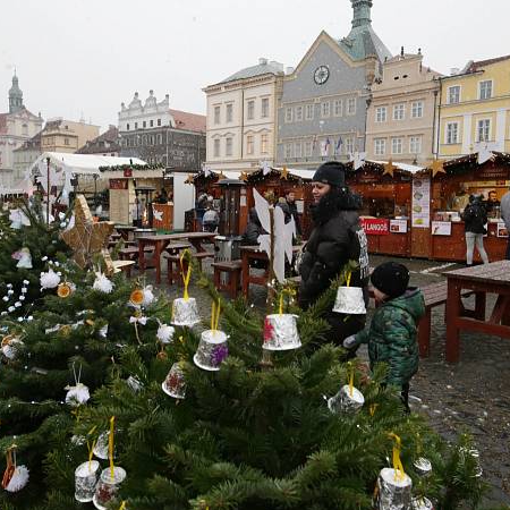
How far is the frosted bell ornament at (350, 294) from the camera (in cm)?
188.2
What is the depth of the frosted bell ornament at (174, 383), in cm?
157.7
